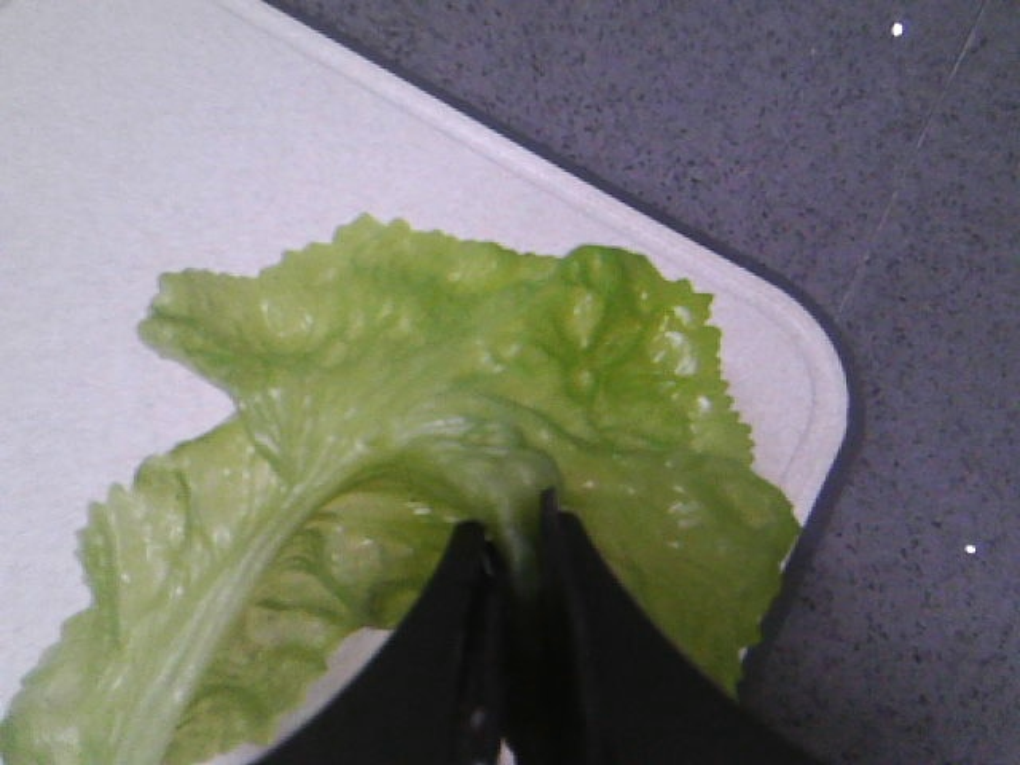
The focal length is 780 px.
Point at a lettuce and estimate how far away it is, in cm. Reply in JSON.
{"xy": [419, 381], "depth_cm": 13.8}
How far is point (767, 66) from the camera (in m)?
0.28
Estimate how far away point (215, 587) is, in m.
0.14
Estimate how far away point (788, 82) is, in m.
0.28
